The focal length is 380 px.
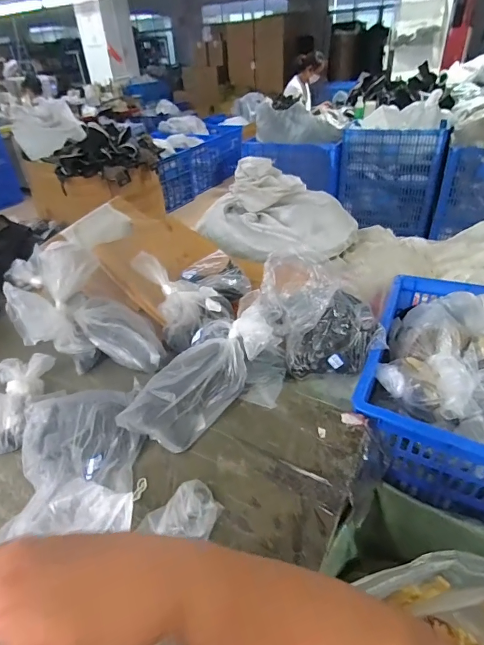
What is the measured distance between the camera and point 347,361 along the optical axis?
76.5 cm

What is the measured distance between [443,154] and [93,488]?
2.382m

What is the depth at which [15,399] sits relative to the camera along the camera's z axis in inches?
26.25

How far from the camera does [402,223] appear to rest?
2.418 metres

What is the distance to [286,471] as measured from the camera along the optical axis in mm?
566

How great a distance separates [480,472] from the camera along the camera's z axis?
1.958ft

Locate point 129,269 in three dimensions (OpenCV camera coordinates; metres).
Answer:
(-0.245, -0.115, 0.825)

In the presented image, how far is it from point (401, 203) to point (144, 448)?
2.285 metres

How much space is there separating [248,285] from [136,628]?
736 millimetres

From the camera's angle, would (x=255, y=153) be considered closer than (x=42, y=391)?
No

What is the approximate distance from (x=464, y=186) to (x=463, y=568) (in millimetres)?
2105

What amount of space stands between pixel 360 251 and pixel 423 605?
963 millimetres

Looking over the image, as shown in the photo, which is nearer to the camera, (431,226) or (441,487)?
(441,487)

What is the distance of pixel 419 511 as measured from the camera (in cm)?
60.7

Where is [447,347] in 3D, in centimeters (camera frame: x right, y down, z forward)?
(37.9, 4.6, 70.2)

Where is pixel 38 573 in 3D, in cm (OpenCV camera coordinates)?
(-9.7, 12.0, 18.1)

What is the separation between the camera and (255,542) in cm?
49.0

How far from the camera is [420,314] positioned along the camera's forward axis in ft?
2.858

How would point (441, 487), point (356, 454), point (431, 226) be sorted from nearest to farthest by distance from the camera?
point (356, 454)
point (441, 487)
point (431, 226)

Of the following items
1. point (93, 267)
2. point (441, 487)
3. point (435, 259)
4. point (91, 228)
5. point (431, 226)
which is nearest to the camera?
point (441, 487)

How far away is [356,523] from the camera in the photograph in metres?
0.588

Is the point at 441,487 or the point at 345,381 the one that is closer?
the point at 441,487

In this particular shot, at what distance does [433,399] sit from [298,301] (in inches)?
11.36
